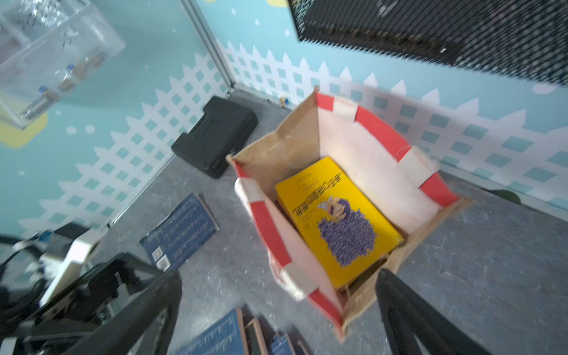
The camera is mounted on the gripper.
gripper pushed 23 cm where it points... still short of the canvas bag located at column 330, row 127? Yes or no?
Yes

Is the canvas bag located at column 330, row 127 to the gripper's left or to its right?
Right

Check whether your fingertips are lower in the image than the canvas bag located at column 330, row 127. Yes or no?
Yes

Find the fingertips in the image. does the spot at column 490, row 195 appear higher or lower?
Higher

